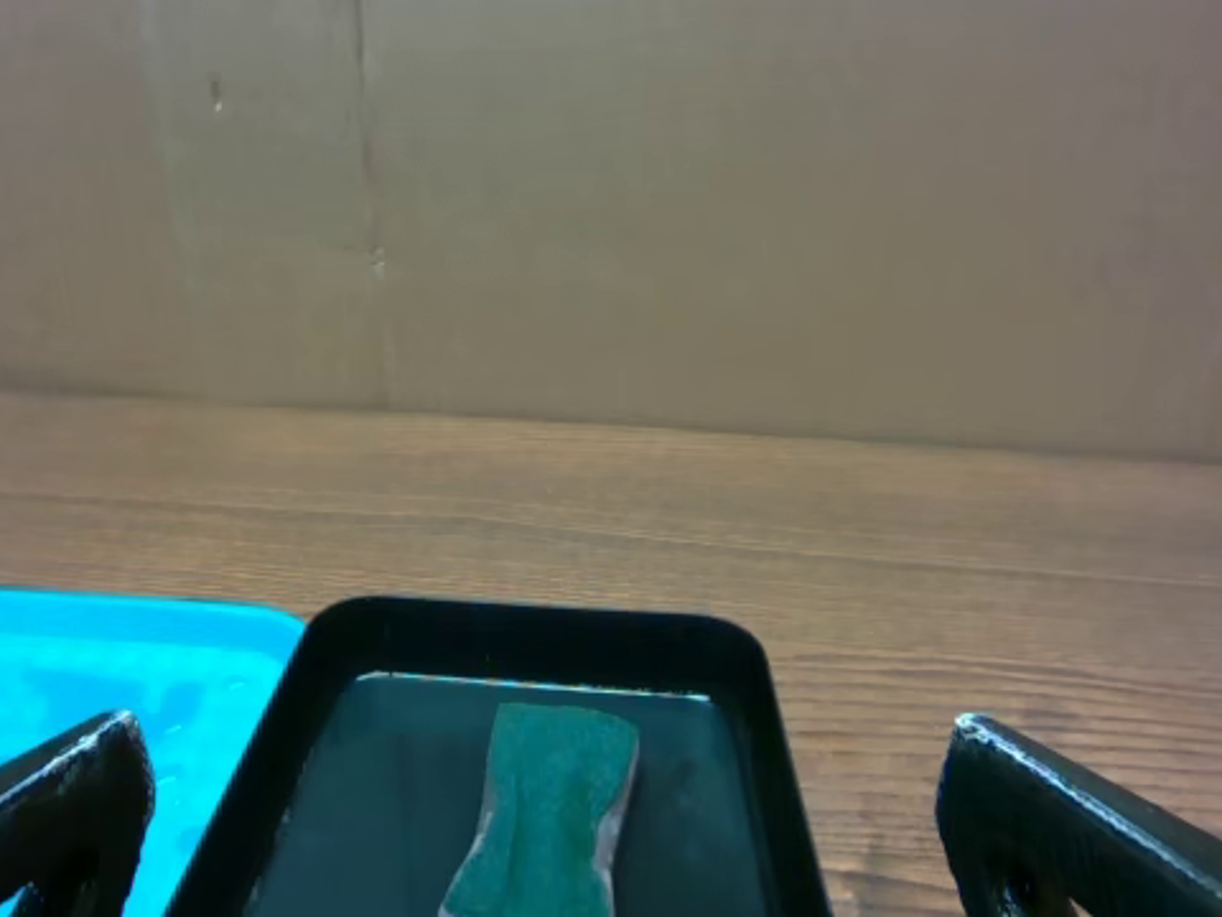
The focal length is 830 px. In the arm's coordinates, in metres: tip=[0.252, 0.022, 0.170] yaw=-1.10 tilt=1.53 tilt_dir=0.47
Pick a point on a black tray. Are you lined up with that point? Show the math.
Black tray: pixel (347, 818)
Spot straight below the gripper: below the image
Offset right in the image ≈ -0.066 m
Offset up in the image ≈ 0.139 m
Image right, in the arm's axes = (cos(yaw), sin(yaw)) = (cos(-1.10), sin(-1.10)) = (0.454, -0.891)
Image up, in the arm's axes = (-sin(yaw), cos(yaw)) = (0.891, 0.454)
Move = offset right * image right + offset up * image up = -0.066 * (0.454, -0.891) + 0.139 * (0.891, 0.454) = (0.094, 0.122) m
New position = tip + move = (0.252, 0.022) + (0.094, 0.122) = (0.346, 0.144) m
Length of the move = sqrt(0.094^2 + 0.122^2) = 0.154 m
Lined up (within 0.02 m)? 0.154 >= 0.02, so no
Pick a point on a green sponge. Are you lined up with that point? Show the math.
Green sponge: pixel (561, 765)
Spot straight below the gripper: below the image
Offset right in the image ≈ 0.011 m
Offset up in the image ≈ 0.140 m
Image right, in the arm's axes = (cos(yaw), sin(yaw)) = (cos(-1.10), sin(-1.10)) = (0.454, -0.891)
Image up, in the arm's axes = (-sin(yaw), cos(yaw)) = (0.891, 0.454)
Move = offset right * image right + offset up * image up = 0.011 * (0.454, -0.891) + 0.140 * (0.891, 0.454) = (0.130, 0.054) m
New position = tip + move = (0.252, 0.022) + (0.130, 0.054) = (0.382, 0.076) m
Length of the move = sqrt(0.130^2 + 0.054^2) = 0.141 m
Lined up (within 0.02 m)? 0.141 >= 0.02, so no
